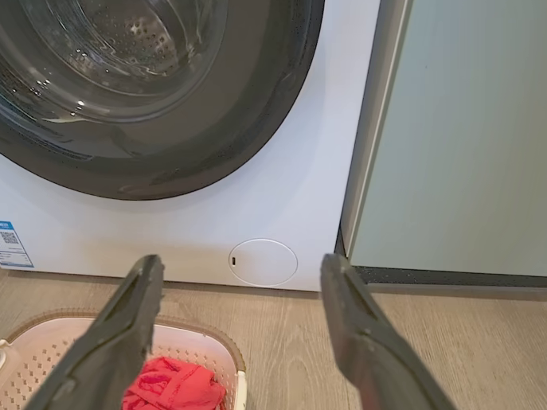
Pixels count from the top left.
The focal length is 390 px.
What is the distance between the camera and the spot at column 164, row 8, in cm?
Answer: About 43.6 centimeters
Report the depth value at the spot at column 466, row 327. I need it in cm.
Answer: About 69.3 centimeters
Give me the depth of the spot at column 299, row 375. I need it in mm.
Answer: About 602 millimeters
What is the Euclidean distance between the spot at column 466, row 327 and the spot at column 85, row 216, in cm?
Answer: About 65.5 centimeters
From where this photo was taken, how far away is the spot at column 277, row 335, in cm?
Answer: About 65.4 centimeters
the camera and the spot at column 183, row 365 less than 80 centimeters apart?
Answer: Yep
